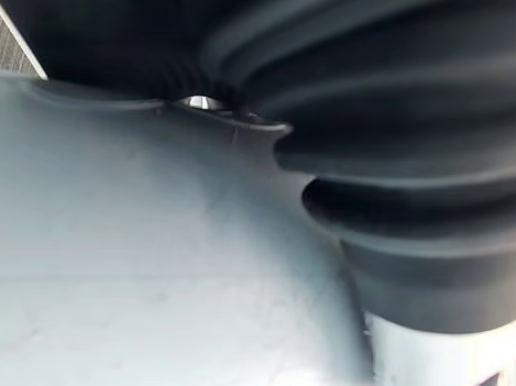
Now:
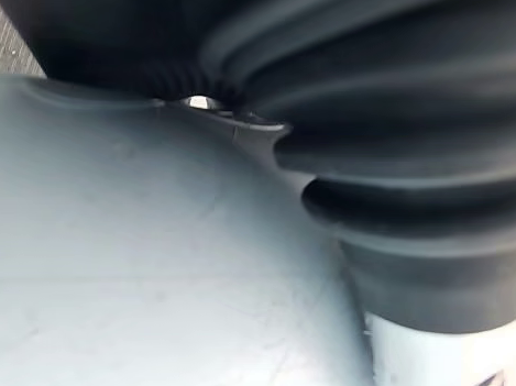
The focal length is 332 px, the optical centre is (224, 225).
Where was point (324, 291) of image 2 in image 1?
moved
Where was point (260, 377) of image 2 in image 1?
moved
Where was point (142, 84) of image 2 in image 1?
on the gripper
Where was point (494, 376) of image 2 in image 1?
on the gripper
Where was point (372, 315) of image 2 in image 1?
on the gripper
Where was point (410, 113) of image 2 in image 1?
on the gripper
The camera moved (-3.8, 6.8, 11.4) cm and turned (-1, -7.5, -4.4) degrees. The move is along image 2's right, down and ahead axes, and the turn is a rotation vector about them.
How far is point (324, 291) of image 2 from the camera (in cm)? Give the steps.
In image 1: it moved, so can't triangulate
Depth by eye ≈ 7.5 cm
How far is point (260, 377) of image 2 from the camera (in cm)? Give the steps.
In image 1: it moved, so can't triangulate
Depth by eye ≈ 6.4 cm
